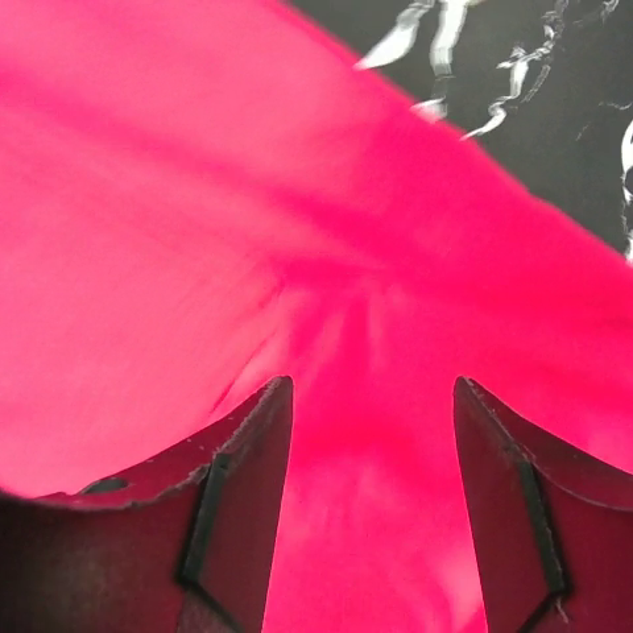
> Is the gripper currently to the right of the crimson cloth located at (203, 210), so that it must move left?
Yep
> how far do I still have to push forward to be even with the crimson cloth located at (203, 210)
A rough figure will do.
The forward distance from the fingertips along the gripper's axis to the crimson cloth located at (203, 210) is 8 centimetres.
